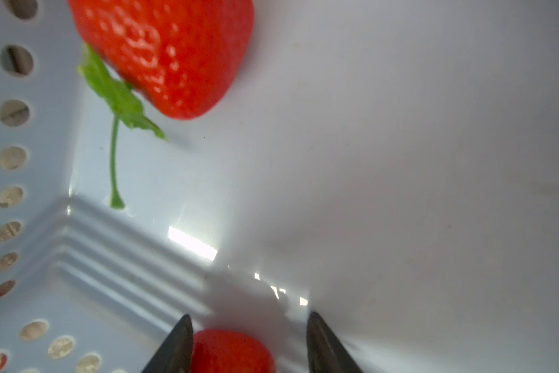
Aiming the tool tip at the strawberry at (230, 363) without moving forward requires 0.9 centimeters to the left and 0.6 centimeters down.
